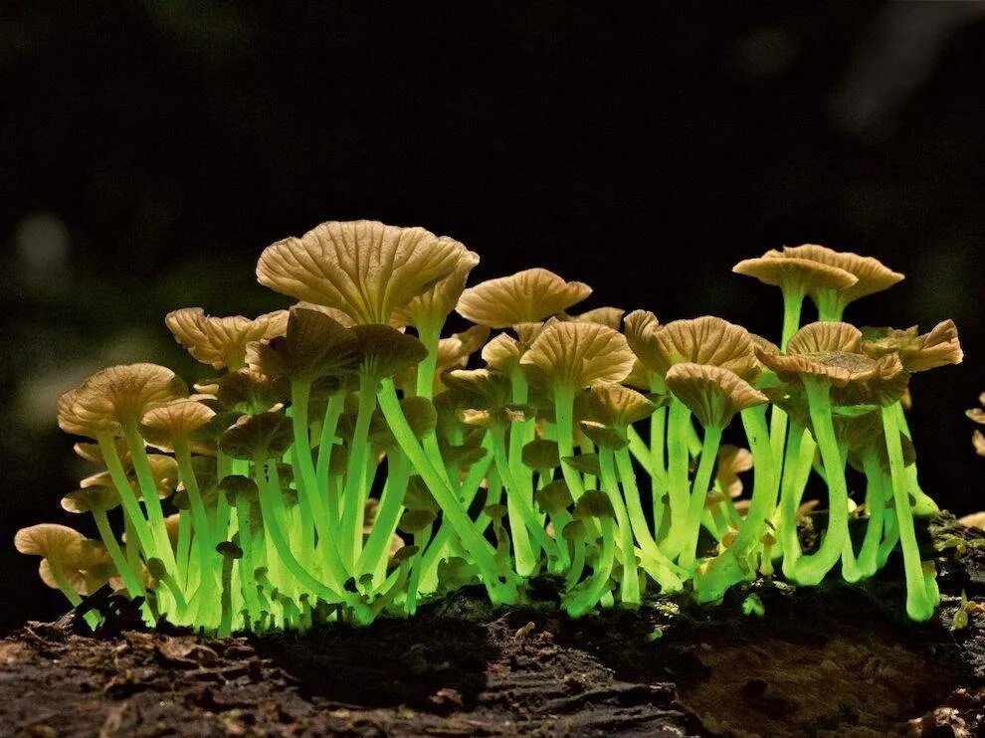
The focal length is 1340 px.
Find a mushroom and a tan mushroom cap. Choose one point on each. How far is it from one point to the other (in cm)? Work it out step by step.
Mushroom: at (117, 420), depth ≈ 12.8 cm
Tan mushroom cap: at (360, 267), depth ≈ 12.1 cm
Offset in the image plane ≈ 2.8 cm
Depth offset = 12.8 - 12.1 = 0.7 cm
Straight-line distance = √(offset in the image plane² + depth offset²) = √(2.8² + 0.7²) = 2.9 cm
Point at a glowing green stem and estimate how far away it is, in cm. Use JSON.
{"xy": [445, 496], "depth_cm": 12.8}
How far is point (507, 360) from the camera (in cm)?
13.1
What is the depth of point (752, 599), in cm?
12.8
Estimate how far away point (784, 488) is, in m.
0.135
